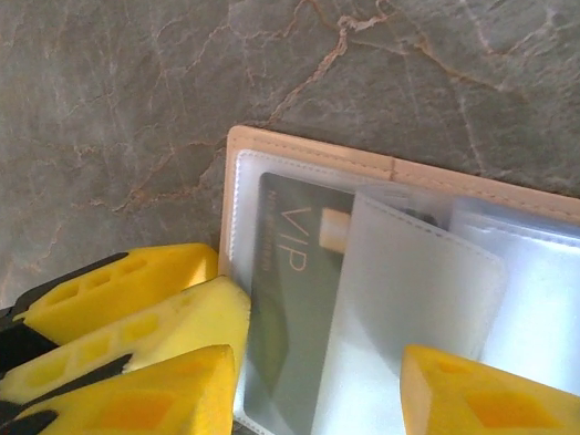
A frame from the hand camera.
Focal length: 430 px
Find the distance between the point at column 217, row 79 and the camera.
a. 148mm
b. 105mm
a.
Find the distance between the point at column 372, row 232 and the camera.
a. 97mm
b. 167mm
a.
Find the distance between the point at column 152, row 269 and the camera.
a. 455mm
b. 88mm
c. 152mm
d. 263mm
c.
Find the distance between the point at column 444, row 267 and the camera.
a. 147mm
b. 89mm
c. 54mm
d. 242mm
b.
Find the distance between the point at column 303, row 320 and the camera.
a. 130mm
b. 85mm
a.
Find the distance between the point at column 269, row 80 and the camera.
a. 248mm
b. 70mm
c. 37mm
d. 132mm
d.
